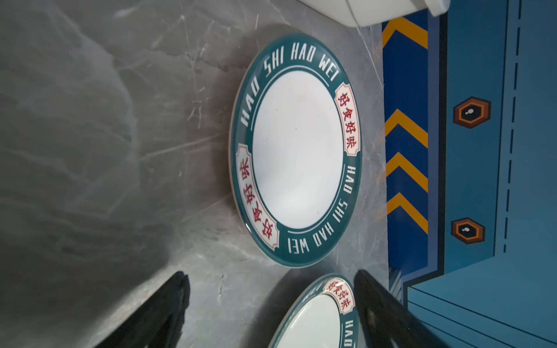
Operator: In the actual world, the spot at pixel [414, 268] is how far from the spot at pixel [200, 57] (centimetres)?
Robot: In the real scene, the spot at pixel [414, 268] and the spot at pixel [200, 57] are separated by 54.4 cm, point to point.
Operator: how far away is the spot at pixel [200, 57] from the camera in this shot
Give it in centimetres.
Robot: Along the camera's viewing axis, the spot at pixel [200, 57] is 11.8 cm out.
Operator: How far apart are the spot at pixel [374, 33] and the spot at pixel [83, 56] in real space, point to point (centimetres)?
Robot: Going straight from the spot at pixel [374, 33] to the spot at pixel [83, 56] covers 35.8 cm.
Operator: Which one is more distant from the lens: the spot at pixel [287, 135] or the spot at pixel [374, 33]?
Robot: Of the spot at pixel [287, 135] and the spot at pixel [374, 33], the more remote from the camera is the spot at pixel [374, 33].
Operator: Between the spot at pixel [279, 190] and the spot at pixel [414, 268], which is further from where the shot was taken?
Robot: When the spot at pixel [414, 268] and the spot at pixel [279, 190] are compared by camera distance, the farther is the spot at pixel [414, 268].
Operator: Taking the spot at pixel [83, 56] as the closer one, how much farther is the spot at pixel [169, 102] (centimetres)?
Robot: Compared with the spot at pixel [83, 56], the spot at pixel [169, 102] is farther from the lens by 2.4 cm.
